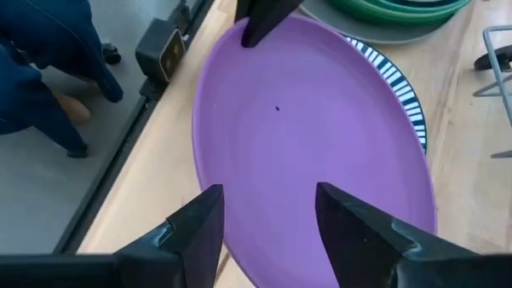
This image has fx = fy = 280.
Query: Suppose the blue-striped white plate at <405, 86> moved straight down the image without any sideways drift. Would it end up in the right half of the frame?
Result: Yes.
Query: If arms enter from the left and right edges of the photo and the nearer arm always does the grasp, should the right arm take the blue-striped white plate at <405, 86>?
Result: Yes.
